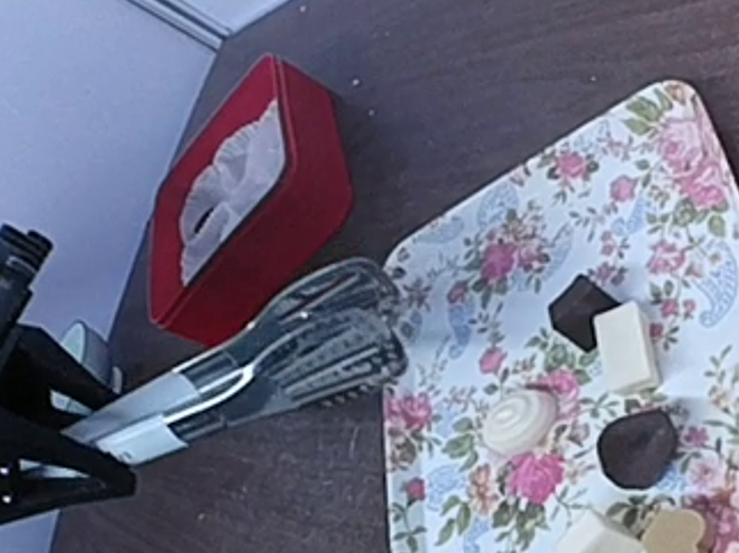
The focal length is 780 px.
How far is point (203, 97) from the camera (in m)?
0.86
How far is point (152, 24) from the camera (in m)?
0.87
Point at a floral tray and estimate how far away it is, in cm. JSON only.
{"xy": [634, 205], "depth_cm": 35.8}
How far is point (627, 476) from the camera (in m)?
0.29
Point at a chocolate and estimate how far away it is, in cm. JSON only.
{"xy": [634, 446], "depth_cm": 29.7}
